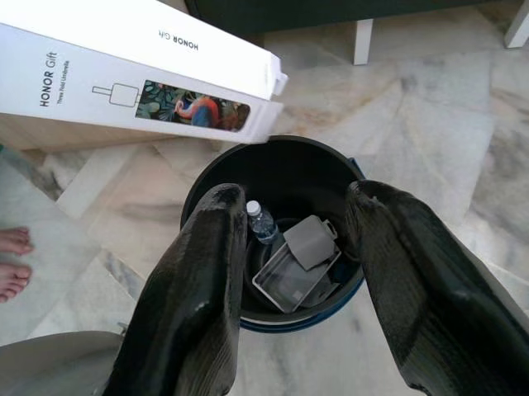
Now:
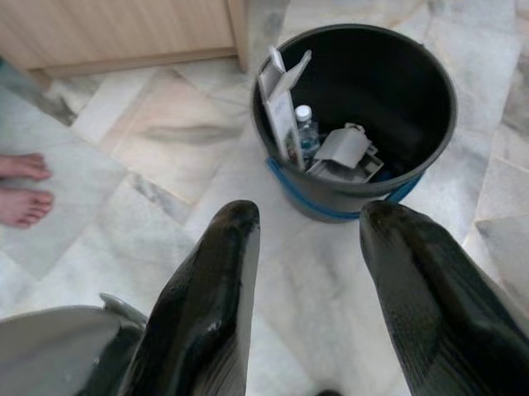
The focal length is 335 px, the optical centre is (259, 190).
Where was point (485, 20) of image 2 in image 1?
[458, 99]
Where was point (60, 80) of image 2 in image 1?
[53, 155]
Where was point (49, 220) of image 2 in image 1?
[24, 295]
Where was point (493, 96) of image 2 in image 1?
[462, 180]
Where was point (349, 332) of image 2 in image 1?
out of view
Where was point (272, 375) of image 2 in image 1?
out of view
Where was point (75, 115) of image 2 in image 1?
[62, 190]
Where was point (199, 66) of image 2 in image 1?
[176, 144]
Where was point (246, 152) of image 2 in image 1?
hidden
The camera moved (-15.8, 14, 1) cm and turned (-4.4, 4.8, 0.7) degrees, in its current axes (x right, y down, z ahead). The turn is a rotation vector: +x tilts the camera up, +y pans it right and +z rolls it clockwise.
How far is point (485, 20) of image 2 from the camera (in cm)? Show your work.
In image 1: (458, 99)
Lens distortion: small
Without the rotation = (458, 99) rotated by (4.4, -4.8, -0.7) degrees = (425, 73)
Disparity in x = 425 - 485 = -60 px
Pixels from centre = 425 - 259 = 166 px
Depth = (focal length · move right - pixels from centre · move ahead) / disparity = (335 · (-15.8) - 166 · 1) / (-60) = (-5293 - 166) / (-60) = -5459 / (-60) = 91.0 cm
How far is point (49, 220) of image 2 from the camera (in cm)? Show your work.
In image 1: (24, 295)
Lens distortion: small
Without the rotation = (24, 295) rotated by (4.4, -4.8, -0.7) degrees = (-13, 276)
Disparity in x = -13 - 49 = -62 px
Pixels from centre = -13 - 259 = -272 px
Depth = (focal length · move right - pixels from centre · move ahead) / disparity = (335 · (-15.8) - (-272) · 1) / (-62) = (-5293 - (-272)) / (-62) = -5021 / (-62) = 81.0 cm
